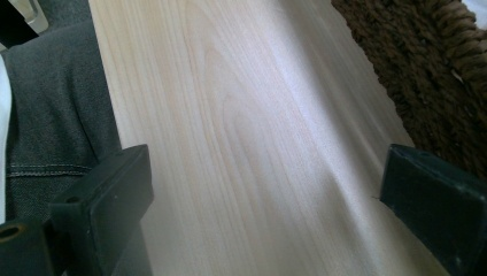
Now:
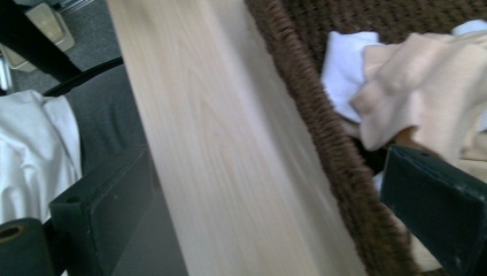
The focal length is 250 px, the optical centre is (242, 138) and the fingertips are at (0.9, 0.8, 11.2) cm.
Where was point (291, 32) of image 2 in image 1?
out of view
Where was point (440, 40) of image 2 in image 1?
out of view
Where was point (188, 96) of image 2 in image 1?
[185, 37]
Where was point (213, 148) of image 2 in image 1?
[221, 118]
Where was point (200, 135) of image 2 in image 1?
[201, 96]
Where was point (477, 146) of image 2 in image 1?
out of view
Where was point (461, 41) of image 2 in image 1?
out of view
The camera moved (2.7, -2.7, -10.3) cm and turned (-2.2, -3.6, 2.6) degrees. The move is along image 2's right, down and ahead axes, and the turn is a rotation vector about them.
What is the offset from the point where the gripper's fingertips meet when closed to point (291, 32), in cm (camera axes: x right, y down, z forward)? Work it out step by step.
In image 1: out of view, so can't triangulate
Depth ≈ 14.1 cm
Right of the camera = (x − centre x) × depth ÷ focal length = (291 − 242) × 14.1 ÷ 250 = 2.8 cm
Down from the camera = (y − centre y) × depth ÷ focal length = (32 − 138) × 14.1 ÷ 250 = -6.0 cm
Offset = (right, down, depth) − fingertips = (2.8, -6.0, 14.1) − (0.9, 0.8, 11.2) = (1.9, -6.8, 2.9) cm
Between the fingers? no
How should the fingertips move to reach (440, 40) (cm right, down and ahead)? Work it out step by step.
In image 1: out of view, so can't triangulate
Depth ≈ 19.1 cm
Right of the camera ≈ 15.3 cm
Down from the camera ≈ -7.5 cm
Offset = (right, down, depth) − fingertips = (15.3, -7.5, 19.1) − (0.9, 0.8, 11.2) = (14.4, -8.3, 7.9) cm
Between the fingers? no
